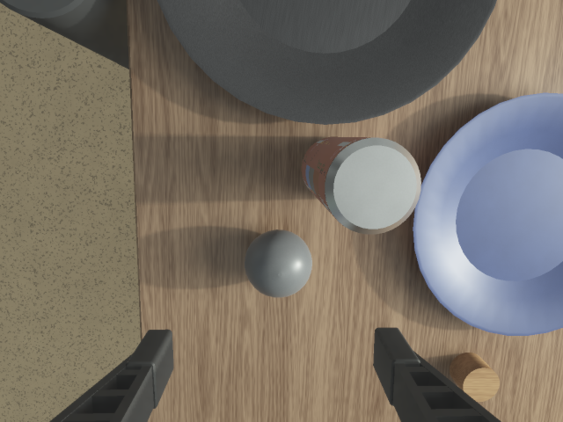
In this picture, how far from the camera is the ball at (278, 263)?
Roughly 30.3 centimeters.

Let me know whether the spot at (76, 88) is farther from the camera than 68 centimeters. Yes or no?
Yes.

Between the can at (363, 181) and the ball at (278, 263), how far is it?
Roughly 11.4 centimeters.

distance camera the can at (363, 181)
Roughly 21.4 centimeters.

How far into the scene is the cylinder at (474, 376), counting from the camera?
Roughly 36.1 centimeters.

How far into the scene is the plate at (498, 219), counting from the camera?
Roughly 35.8 centimeters.

